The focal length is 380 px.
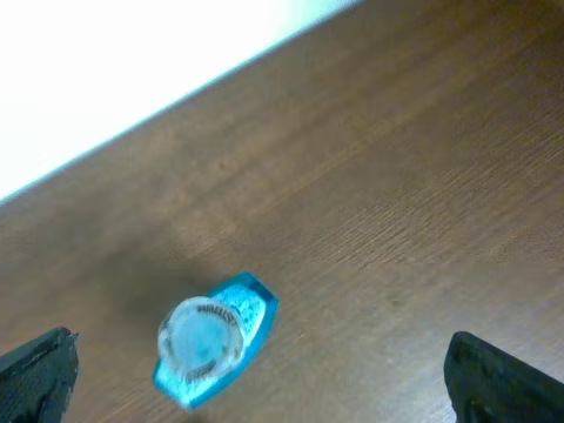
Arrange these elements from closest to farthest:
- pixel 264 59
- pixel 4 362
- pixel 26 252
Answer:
pixel 4 362 < pixel 26 252 < pixel 264 59

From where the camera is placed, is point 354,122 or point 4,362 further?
point 354,122

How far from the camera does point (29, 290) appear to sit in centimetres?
31.2

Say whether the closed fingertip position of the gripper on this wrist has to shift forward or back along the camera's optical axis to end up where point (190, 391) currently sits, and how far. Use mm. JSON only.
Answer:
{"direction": "forward", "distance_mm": 76}

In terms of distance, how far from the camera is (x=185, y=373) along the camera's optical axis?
142mm

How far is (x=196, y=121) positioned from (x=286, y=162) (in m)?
0.098

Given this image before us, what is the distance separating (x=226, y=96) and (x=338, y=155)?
0.419ft

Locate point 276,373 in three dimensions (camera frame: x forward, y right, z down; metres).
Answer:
(0.298, -0.004, 0.126)

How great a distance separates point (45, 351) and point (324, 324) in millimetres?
255

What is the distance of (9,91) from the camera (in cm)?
27.0

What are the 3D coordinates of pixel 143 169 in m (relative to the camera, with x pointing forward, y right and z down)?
(0.352, -0.130, -0.039)

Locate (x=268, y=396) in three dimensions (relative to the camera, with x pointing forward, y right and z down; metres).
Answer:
(0.292, -0.011, 0.142)

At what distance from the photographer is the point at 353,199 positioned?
0.348 metres

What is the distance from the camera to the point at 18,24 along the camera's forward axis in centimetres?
24.0

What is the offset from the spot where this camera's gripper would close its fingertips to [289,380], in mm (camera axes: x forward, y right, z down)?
(202, 11, 97)

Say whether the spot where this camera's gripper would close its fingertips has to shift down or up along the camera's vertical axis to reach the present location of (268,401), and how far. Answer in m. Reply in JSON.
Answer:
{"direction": "down", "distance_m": 0.111}

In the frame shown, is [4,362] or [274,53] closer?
[4,362]

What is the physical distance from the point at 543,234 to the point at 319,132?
21.6 centimetres

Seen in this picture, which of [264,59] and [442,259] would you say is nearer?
[442,259]

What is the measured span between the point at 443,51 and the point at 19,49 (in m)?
0.387

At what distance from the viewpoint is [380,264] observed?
0.329m

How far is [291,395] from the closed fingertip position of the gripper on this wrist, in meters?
0.226

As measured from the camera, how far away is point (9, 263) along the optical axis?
12.57 inches

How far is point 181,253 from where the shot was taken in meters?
0.327

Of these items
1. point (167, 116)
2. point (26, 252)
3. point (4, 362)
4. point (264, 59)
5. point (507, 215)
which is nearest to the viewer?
point (4, 362)

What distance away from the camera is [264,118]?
1.227ft

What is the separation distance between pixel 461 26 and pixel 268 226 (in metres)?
0.305
